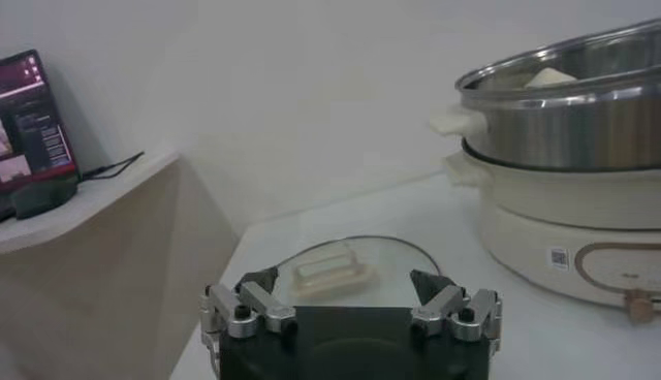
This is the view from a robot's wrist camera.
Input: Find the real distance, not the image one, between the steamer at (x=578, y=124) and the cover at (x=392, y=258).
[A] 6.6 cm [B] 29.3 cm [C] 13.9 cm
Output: [B]
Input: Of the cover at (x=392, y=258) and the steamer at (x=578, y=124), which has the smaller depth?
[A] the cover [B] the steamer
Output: [B]
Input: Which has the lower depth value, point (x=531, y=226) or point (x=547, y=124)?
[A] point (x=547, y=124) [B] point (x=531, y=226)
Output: [A]
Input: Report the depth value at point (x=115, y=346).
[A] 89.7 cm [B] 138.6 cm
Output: [A]
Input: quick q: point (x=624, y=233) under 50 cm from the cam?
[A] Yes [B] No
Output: [A]
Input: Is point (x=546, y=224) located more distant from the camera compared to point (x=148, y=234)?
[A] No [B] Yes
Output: [A]
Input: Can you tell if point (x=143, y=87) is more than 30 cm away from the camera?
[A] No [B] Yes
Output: [B]
